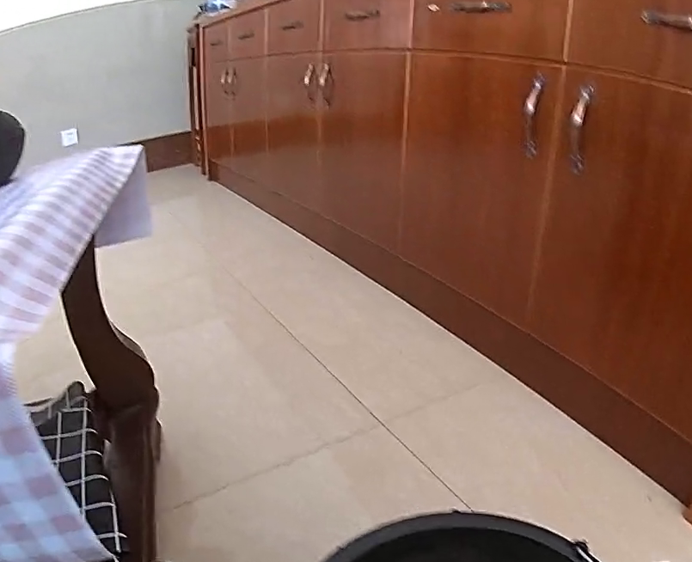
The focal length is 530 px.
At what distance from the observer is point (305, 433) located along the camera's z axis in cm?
79.1

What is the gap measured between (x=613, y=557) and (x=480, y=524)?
14.22 inches

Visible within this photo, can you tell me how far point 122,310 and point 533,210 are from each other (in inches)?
37.70

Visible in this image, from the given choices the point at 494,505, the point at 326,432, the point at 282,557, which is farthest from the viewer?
the point at 326,432

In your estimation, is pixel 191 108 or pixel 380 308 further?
pixel 191 108

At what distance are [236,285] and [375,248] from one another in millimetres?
355

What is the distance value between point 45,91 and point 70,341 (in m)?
1.88

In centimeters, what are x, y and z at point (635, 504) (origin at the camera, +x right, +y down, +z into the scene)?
(41.5, 30.4, 62.0)

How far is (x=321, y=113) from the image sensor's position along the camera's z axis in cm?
132.9

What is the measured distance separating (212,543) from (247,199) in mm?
1564

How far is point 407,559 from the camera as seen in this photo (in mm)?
344

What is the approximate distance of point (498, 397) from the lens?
862 mm

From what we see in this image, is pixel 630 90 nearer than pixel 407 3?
Yes

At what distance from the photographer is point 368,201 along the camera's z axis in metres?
1.22

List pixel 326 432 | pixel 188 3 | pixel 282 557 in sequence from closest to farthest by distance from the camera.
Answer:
pixel 282 557 < pixel 326 432 < pixel 188 3

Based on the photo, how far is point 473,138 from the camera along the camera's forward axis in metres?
0.87

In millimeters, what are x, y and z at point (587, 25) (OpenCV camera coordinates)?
(310, -377, 621)

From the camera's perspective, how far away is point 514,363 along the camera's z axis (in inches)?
35.50

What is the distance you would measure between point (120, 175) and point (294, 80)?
38.03 inches

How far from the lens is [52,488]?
0.665 ft

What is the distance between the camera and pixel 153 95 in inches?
101.47

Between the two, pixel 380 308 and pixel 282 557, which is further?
pixel 380 308

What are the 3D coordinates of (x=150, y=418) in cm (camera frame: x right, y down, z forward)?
(-28.7, 18.3, 70.8)
